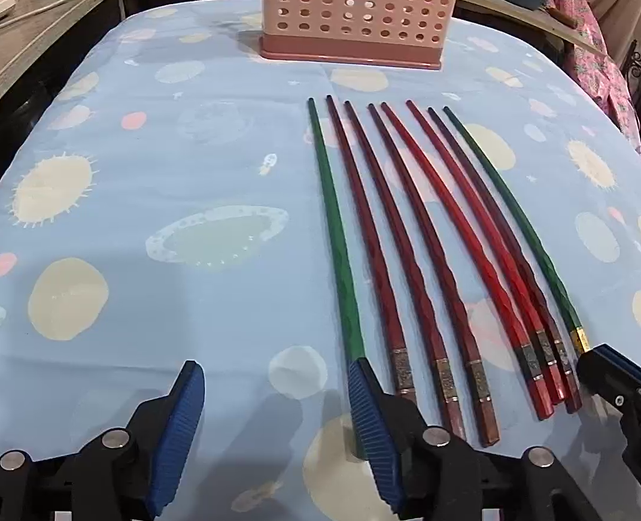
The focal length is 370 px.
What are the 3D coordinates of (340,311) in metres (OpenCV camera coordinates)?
(0.009, 0.023, 0.167)

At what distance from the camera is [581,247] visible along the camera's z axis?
21.6 cm

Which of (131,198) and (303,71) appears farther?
(303,71)

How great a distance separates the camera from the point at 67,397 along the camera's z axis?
0.411ft

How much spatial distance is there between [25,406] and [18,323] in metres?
0.05

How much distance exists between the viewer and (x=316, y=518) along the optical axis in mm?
116

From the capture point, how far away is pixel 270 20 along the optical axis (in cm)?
27.7

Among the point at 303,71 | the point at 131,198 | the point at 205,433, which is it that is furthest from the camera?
the point at 303,71

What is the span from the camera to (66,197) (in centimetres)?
18.7

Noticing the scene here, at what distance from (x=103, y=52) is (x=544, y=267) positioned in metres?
0.45

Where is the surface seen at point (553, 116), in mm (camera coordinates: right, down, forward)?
(260, -156, 322)

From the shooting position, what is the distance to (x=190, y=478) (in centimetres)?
11.8

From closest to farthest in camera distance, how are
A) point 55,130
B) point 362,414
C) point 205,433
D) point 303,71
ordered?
point 362,414 → point 205,433 → point 55,130 → point 303,71

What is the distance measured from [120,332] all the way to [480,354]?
6.69 inches

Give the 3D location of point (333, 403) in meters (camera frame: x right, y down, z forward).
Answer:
(0.006, 0.059, 0.144)

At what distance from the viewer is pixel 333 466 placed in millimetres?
129

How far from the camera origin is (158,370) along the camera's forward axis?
5.54 inches

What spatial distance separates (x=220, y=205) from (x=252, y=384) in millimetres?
100

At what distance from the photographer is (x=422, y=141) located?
9.86 inches

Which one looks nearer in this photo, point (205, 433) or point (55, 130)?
point (205, 433)

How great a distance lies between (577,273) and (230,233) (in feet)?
0.72

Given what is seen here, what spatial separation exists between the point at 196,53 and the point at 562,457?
0.42 m

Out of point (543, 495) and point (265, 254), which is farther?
point (265, 254)
